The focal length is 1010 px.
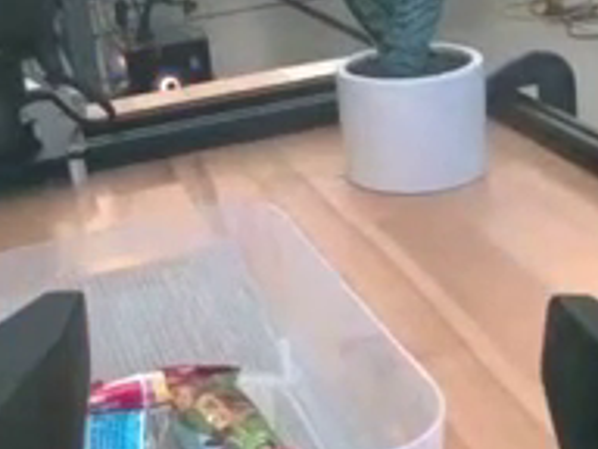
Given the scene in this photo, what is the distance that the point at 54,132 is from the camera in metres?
0.76

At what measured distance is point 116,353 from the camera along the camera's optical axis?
18.19 inches

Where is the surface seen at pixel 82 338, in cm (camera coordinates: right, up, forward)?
(-2.1, -1.1, 9.9)

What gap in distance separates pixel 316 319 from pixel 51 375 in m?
0.33

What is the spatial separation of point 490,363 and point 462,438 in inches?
2.30

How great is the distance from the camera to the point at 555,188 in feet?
2.07

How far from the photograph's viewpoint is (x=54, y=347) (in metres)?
0.09

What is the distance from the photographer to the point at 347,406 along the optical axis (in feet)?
1.32

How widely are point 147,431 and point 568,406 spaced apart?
29.3 centimetres

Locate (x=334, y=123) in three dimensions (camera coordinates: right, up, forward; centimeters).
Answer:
(2.7, 8.1, 80.6)

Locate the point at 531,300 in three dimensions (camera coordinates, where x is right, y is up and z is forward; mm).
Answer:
(113, -37, 504)

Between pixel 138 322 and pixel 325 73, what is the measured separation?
43.6 centimetres

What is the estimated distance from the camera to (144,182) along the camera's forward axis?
71.8 cm

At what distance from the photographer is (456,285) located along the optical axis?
0.53 meters

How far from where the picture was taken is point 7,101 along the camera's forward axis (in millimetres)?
727

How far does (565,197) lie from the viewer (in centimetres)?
62.1
